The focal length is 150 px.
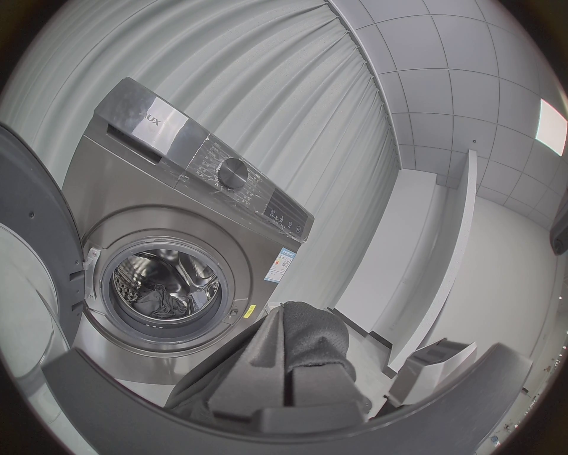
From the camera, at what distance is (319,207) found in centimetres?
129.4

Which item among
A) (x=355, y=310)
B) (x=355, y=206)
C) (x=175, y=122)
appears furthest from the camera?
(x=355, y=310)

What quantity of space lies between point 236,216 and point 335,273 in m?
1.847

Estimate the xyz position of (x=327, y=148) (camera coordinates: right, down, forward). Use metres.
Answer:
(0.363, -0.642, 1.146)

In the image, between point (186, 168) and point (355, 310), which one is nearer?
point (186, 168)

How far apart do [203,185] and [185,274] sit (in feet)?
1.645

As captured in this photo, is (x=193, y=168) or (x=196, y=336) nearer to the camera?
(x=193, y=168)

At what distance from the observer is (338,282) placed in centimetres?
202.5

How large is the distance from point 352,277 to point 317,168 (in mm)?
1909

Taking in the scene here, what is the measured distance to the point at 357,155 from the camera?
1.421 meters

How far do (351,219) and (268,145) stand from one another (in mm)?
1277

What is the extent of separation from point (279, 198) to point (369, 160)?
1.763m

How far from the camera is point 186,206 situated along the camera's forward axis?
261 mm

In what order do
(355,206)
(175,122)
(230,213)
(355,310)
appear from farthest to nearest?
(355,310), (355,206), (230,213), (175,122)

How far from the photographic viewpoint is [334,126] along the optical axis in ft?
3.675

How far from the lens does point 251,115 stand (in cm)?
73.3

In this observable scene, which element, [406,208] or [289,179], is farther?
[406,208]

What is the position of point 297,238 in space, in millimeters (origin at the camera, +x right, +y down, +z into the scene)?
(39, 33, 443)

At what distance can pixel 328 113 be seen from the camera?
3.412 ft

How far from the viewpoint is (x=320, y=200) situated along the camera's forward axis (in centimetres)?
126.9

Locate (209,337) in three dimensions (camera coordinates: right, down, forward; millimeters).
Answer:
(-230, 346, 385)

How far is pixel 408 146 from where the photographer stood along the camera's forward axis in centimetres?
191.9

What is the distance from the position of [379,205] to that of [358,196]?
786 mm
